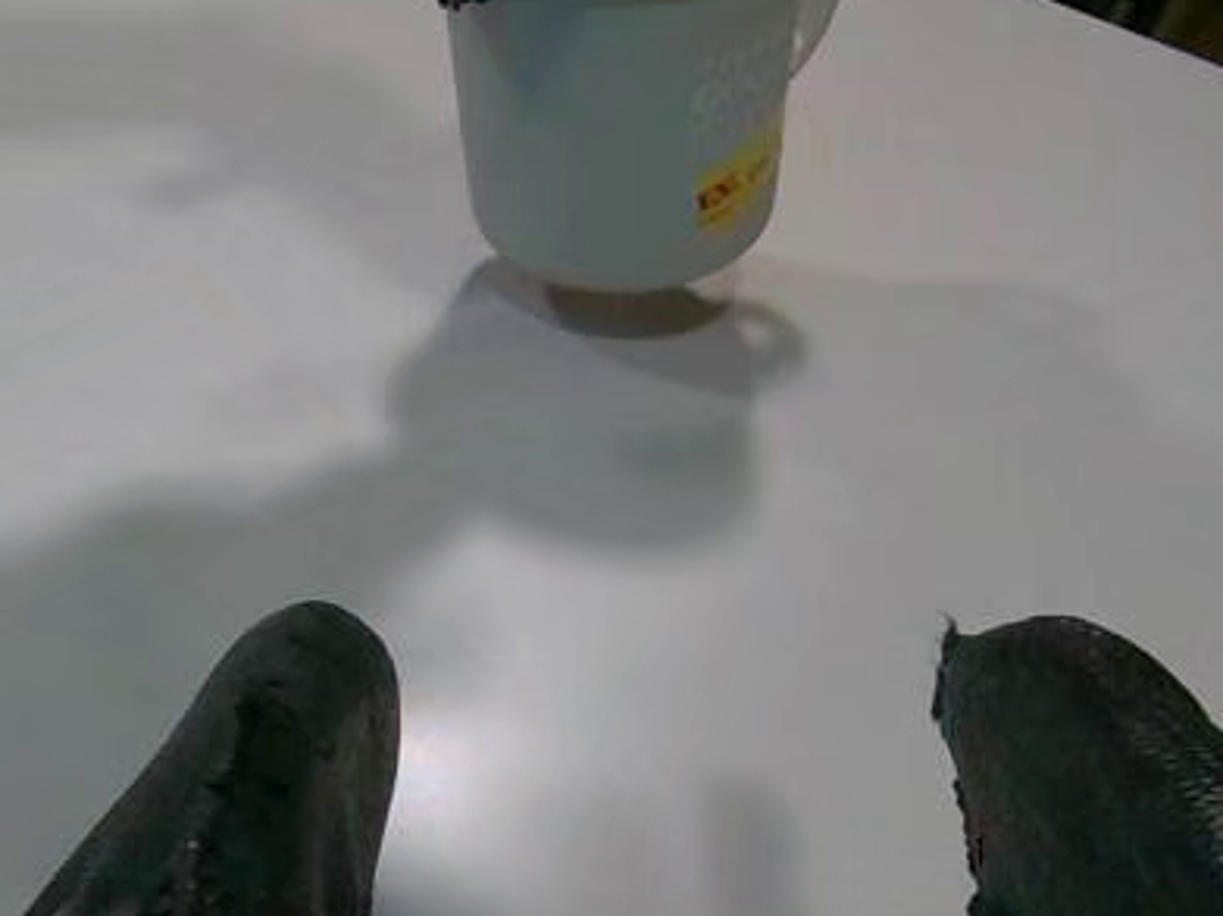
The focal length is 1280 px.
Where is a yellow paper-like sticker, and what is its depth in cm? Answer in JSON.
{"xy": [727, 192], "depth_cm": 28.9}
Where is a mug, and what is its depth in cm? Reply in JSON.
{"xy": [624, 67], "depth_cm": 25.3}
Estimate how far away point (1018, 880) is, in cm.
8.1
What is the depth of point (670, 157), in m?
0.275
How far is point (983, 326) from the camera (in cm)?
34.4
